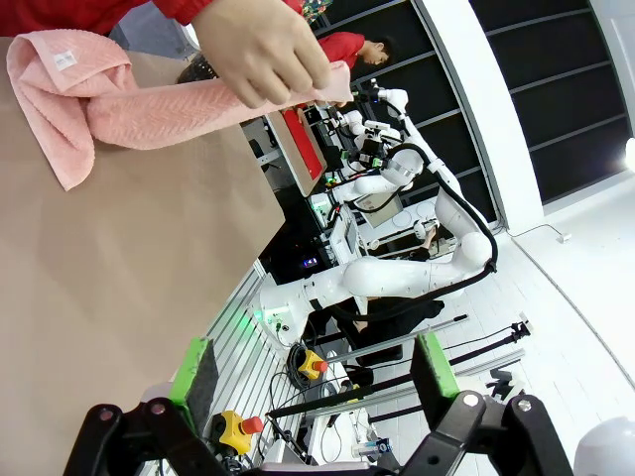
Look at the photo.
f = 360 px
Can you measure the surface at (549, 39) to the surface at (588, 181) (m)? My estimate is 2.186 metres.
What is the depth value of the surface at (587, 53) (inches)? 139.5 inches.
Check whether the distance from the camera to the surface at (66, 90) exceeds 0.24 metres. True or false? true
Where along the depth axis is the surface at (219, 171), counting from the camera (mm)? The camera is 894 millimetres from the surface at (219, 171).
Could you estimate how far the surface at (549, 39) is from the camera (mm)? Estimated at 3610 millimetres.
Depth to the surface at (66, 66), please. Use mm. Its depth is about 381 millimetres.
